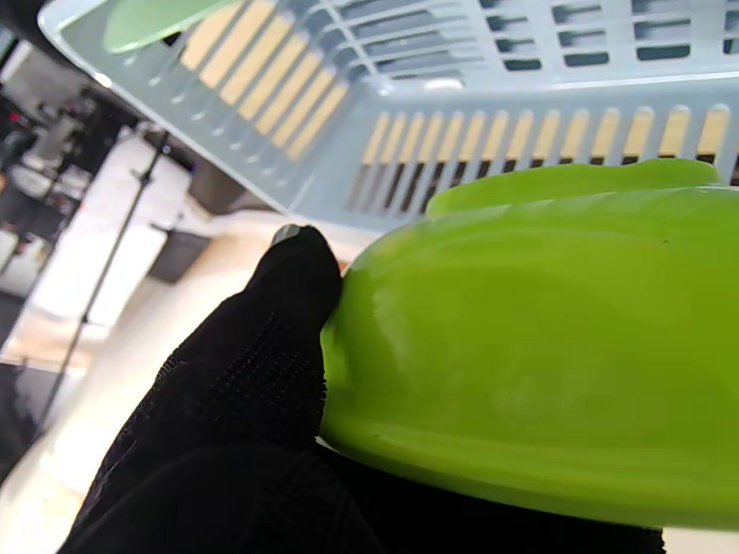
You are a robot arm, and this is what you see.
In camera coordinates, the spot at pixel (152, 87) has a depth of 32.5 cm.
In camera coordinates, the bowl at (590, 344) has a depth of 7.9 cm.
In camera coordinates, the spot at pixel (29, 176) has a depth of 302.2 cm.
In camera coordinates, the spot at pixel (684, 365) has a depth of 7.4 cm.
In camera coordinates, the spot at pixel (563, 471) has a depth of 7.5 cm.
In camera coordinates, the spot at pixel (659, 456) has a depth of 7.2 cm.
